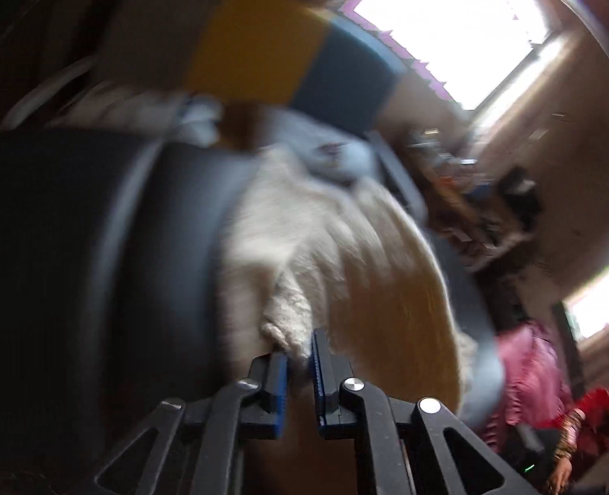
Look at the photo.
[request] Point 469,156 is it farther from camera than point 174,380?
A: Yes B: No
[reply] A
[request] What distance is point 319,161 from the camera at?
A: 0.771 metres B: 0.430 metres C: 0.240 metres
[reply] A
[request] how about point 248,96, is it farther than 2 metres from the camera
A: No B: Yes
[reply] A
[request] what is distance of point 377,130 to the camera
A: 1.298 metres B: 0.878 metres
[reply] A
[request] Need the closer of point 222,224 and point 194,376 to the camera.
A: point 194,376 B: point 222,224
[reply] A
[request] Between point 222,224 and point 194,376, how far is it?
A: 0.196 metres B: 0.139 metres
[reply] A
[request] Please give distance of point 377,130 from point 469,156.
A: 0.701 metres B: 1.343 metres
[reply] A
